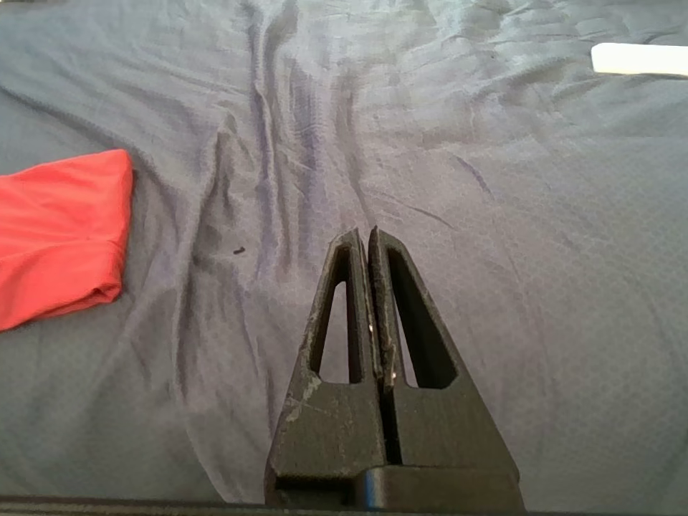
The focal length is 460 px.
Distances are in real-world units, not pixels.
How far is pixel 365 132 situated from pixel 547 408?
26.2 centimetres

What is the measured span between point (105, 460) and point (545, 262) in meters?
0.307

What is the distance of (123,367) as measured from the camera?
27.9 centimetres

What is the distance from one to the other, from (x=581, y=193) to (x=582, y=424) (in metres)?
0.178

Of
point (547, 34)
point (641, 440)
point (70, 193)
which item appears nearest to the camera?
point (641, 440)

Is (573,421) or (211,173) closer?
(573,421)

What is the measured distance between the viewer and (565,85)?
0.440m

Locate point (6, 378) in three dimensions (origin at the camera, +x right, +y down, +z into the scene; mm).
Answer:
(-209, 75, 275)

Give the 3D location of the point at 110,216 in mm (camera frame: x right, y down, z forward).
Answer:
(-174, -31, 336)

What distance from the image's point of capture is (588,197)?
35.8 cm

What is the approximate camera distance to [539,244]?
0.333 m

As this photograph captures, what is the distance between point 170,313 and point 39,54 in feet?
1.411

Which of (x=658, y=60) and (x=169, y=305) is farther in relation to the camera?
(x=658, y=60)

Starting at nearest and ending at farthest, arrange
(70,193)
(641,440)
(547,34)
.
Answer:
1. (641,440)
2. (70,193)
3. (547,34)

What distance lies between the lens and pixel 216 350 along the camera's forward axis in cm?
28.9

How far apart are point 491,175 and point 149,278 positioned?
0.274m

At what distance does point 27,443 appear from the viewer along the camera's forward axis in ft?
0.890

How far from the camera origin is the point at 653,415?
270mm

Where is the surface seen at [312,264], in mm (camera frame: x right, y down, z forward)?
(-23, 4, 327)

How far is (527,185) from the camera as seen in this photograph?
368mm

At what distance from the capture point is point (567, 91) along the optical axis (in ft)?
1.426

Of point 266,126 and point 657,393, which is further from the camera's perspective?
point 266,126

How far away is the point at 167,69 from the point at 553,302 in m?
0.441
